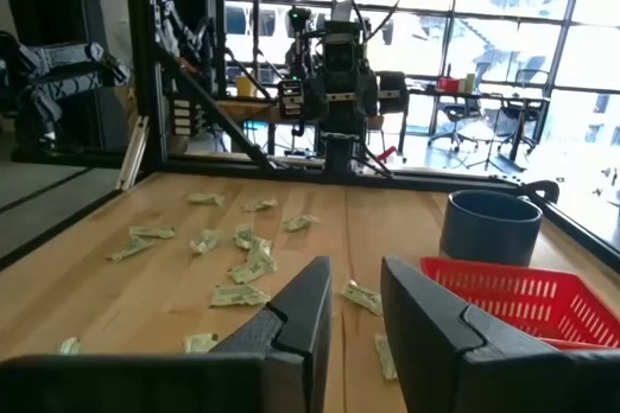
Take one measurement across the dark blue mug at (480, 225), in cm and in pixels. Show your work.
True size: about 9.9 cm
Endpoints: (445, 220), (537, 234)
Size in the image = sqrt((537 - 445)^2 + (234 - 220)^2) = 93 px
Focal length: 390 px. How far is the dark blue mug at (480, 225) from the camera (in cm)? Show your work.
Distance = focal length * true size / size in the image = 390 * 9.9 / 93 = 41.5 cm
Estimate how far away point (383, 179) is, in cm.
76.2
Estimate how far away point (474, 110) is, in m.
4.147
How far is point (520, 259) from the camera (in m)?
0.427
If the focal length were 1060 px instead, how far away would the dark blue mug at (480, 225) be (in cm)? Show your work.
Distance = focal length * true size / size in the image = 1060 * 9.9 / 93 = 112.8 cm
